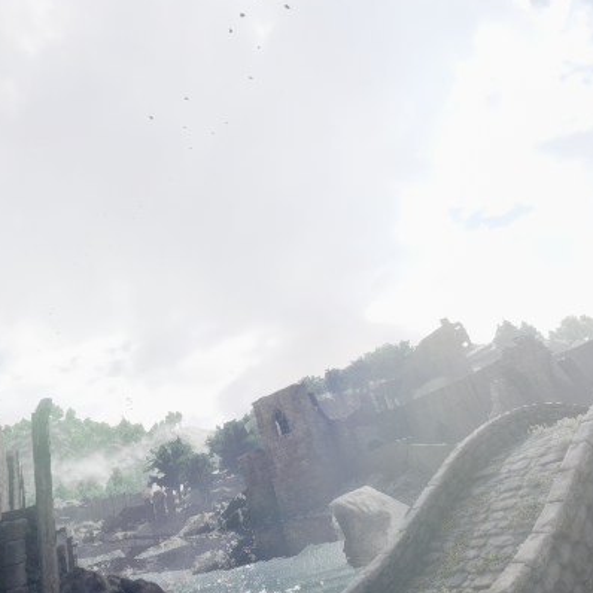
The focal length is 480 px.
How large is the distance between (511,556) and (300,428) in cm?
3926

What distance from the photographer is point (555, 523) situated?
768 cm

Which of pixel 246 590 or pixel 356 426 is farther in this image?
pixel 356 426

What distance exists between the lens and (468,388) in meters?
45.6

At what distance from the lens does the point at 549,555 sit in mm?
7394

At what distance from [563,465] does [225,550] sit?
41.2m

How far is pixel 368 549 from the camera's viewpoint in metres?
27.3

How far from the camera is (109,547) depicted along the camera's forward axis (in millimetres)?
69022

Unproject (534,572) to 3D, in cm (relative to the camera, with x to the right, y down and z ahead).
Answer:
(329, 390, 712)

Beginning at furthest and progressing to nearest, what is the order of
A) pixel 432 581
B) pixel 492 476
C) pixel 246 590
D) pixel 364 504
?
1. pixel 364 504
2. pixel 246 590
3. pixel 492 476
4. pixel 432 581

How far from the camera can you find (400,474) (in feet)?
131

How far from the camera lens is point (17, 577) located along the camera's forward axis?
1078 centimetres

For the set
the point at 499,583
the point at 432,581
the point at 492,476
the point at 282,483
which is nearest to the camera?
the point at 499,583

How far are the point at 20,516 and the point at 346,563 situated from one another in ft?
67.9

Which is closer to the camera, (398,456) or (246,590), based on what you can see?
(246,590)

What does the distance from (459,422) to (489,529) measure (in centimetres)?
3949

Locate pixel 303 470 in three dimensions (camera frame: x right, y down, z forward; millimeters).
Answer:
(341, 16621, 45898)

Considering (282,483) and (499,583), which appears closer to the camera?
(499,583)

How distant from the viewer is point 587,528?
316 inches

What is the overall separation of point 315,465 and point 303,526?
593cm

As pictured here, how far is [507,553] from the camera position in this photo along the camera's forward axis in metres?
8.87

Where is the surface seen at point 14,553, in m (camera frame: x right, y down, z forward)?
(-6.88, 6.24, 10.96)

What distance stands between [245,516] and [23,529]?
44.0 m
